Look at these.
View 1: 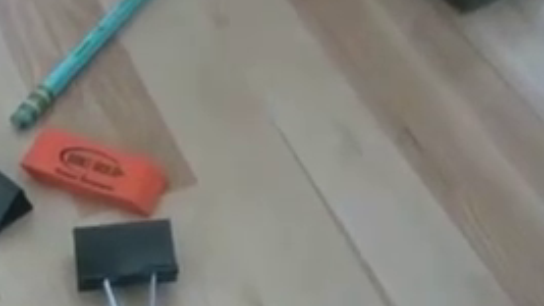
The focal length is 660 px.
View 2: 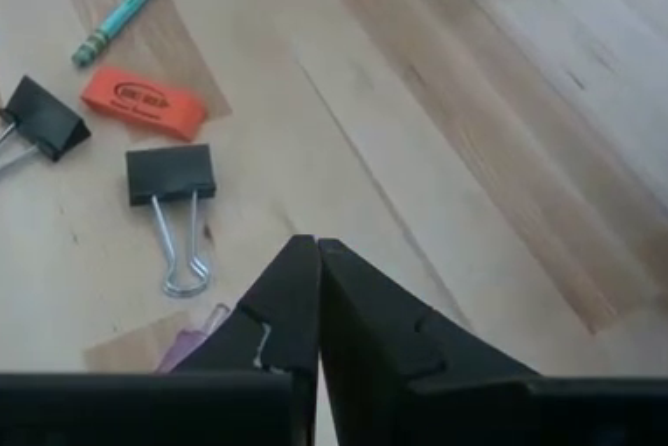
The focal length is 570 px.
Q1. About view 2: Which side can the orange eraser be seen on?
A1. left

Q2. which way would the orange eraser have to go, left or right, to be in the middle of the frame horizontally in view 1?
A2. right

